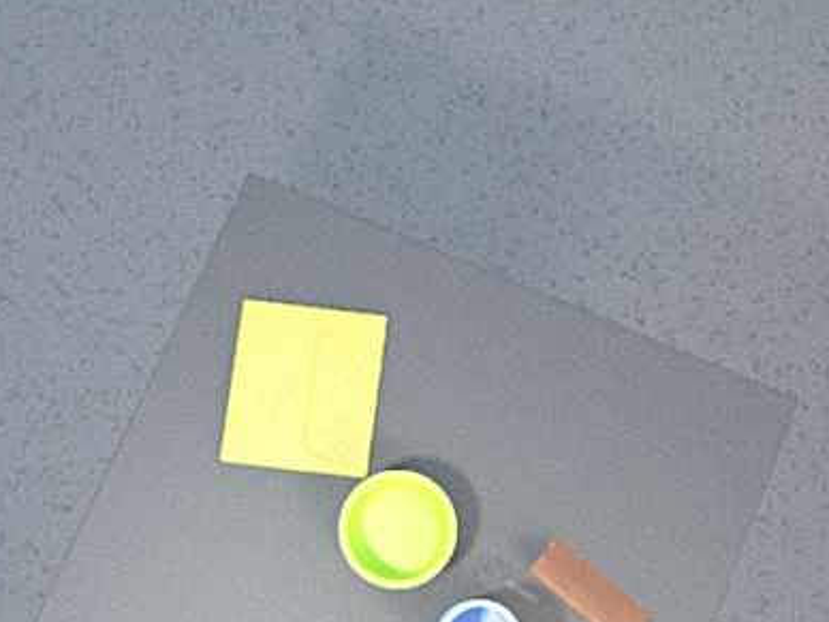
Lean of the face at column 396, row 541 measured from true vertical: 90 degrees
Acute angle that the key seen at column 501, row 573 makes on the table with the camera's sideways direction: 32 degrees
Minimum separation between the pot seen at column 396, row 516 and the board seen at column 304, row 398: 1.7 cm
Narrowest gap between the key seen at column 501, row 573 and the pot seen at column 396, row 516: 3.9 cm
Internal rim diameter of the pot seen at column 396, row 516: 9.2 cm
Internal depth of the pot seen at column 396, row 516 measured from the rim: 4.9 cm
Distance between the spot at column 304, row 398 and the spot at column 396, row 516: 14.0 cm
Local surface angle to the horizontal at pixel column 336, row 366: 0 degrees
